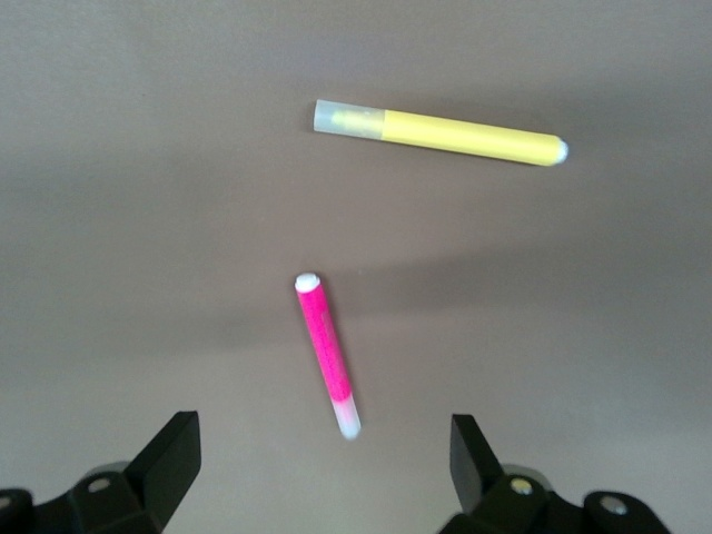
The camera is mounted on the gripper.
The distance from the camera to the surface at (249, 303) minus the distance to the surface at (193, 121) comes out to 0.049 m.
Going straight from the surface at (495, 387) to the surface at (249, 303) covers 0.180 m.
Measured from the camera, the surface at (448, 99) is 0.220 m away.
